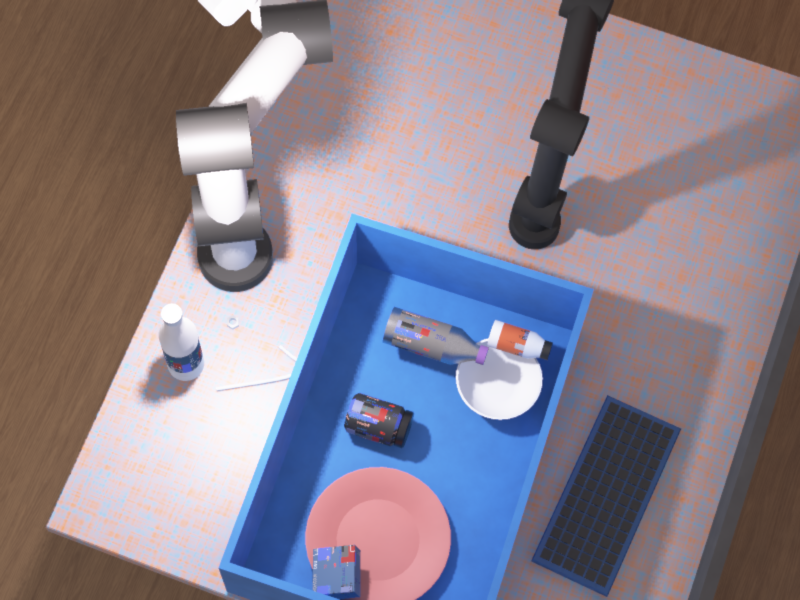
please estimate depth for the bottle at (518, 341)
In m, please. Digits only. 2.83
The bowl at (499, 384) is how far from the camera? In m, please. Digits only. 2.89
i need the depth for pixel (559, 562)
In m, please. Digits only. 2.78
Please tell me the depth of the keyboard at (606, 496) as seen from the camera. In m, please. Digits only. 2.82
In the actual world, the bowl at (499, 384) is how far from pixel (390, 96)? In m, please. Digits only. 0.56
More than 6 m between the camera and pixel (390, 96)? Answer yes or no. no
